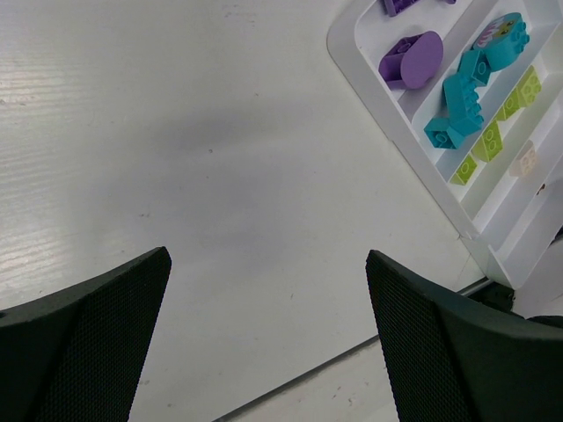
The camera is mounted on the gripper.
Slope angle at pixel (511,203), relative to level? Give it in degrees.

76°

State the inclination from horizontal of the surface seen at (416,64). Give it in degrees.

2°

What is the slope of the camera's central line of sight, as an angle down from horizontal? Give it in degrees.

59°

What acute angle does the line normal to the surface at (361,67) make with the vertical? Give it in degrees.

87°

